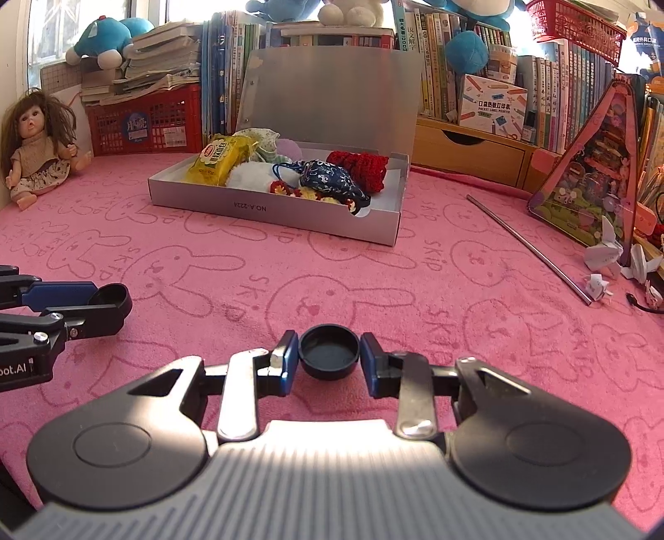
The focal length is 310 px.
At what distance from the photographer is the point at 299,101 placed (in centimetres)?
48.5

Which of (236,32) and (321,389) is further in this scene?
(236,32)

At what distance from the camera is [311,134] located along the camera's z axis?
0.499m

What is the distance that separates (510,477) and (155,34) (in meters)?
0.750

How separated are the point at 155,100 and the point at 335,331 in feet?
2.126

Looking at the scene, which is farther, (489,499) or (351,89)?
(351,89)

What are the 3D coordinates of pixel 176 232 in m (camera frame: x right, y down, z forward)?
(-0.158, -0.034, 0.291)

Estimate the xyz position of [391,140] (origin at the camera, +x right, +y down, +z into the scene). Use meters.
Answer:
(0.100, -0.199, 0.460)

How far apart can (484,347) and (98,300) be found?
26.5cm

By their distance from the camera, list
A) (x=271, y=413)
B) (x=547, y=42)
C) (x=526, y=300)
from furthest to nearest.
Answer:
(x=547, y=42), (x=526, y=300), (x=271, y=413)

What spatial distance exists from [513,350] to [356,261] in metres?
0.149

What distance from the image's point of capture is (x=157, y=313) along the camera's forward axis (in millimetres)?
197

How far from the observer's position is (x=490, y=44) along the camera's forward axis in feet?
1.298

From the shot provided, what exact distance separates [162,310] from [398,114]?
0.436 meters

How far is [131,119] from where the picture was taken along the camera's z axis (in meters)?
0.554

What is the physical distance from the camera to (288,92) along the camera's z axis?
19.04 inches

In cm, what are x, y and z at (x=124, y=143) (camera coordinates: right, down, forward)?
(-49.8, -29.4, 58.9)

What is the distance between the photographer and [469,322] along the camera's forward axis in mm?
209

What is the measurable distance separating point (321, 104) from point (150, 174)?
1.046 ft

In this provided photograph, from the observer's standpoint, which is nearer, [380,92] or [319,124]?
[380,92]

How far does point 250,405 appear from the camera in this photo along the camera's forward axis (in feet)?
0.220

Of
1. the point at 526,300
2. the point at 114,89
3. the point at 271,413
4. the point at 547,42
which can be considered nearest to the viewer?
the point at 271,413

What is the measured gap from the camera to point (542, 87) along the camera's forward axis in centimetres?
37.6
